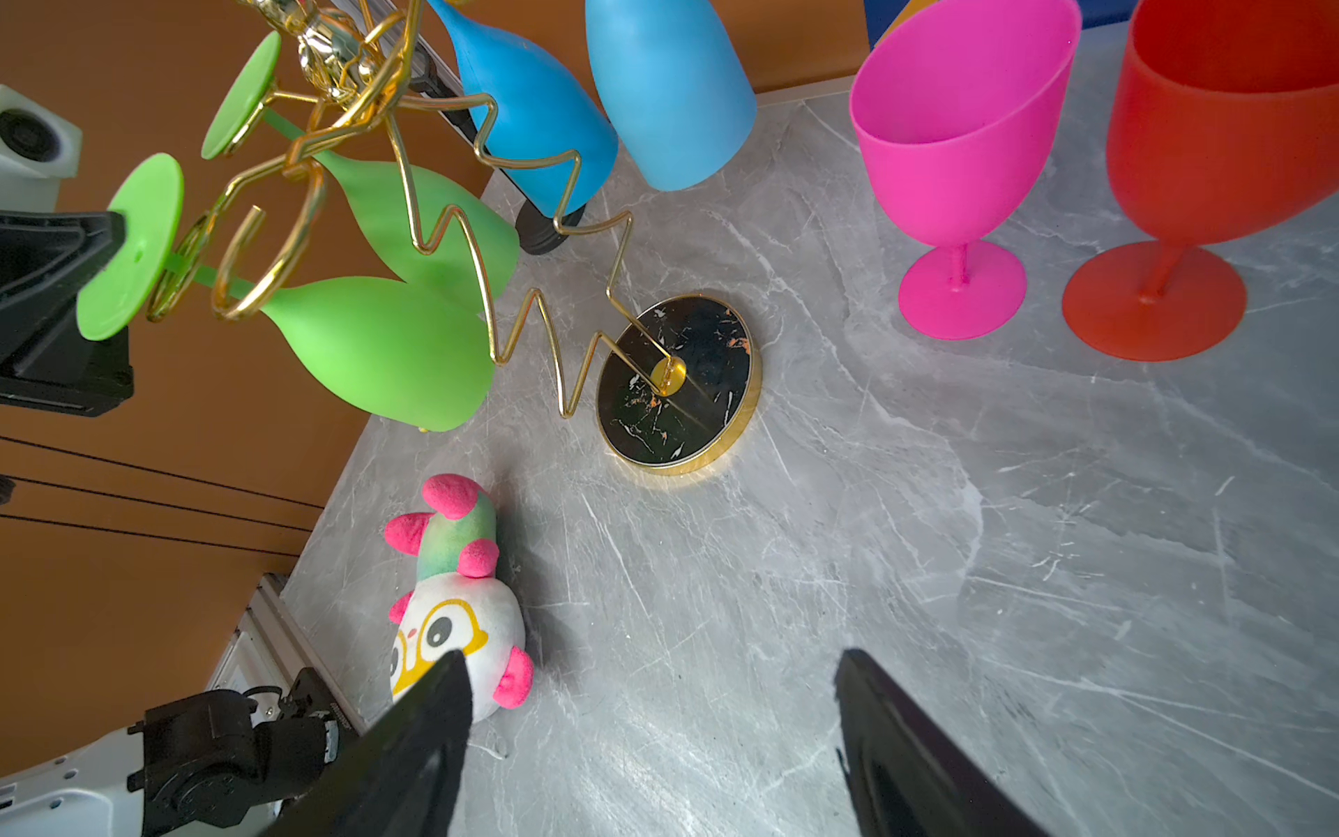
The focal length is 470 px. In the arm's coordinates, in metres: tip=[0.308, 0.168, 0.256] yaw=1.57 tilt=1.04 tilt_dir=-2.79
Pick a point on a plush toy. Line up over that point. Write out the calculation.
Plush toy: pixel (457, 612)
Spot straight below the gripper: (852, 664)
Offset right in the image ≈ -0.274 m
Offset up in the image ≈ 0.036 m
Image right, in the arm's axes = (cos(yaw), sin(yaw)) = (cos(1.57), sin(1.57)) = (0.001, 1.000)
Image up, in the arm's axes = (-sin(yaw), cos(yaw)) = (-1.000, 0.001)
Move = offset right × image right + offset up × image up = -0.274 × (0.001, 1.000) + 0.036 × (-1.000, 0.001) = (-0.036, -0.274) m
Goal = tip + move = (0.308, 0.168) + (-0.036, -0.274) = (0.272, -0.106) m
Distance to move = √((-0.036)² + (-0.274)²) = 0.276 m
Already lined up (within 0.02 m)? 0.276 ≥ 0.02, so no
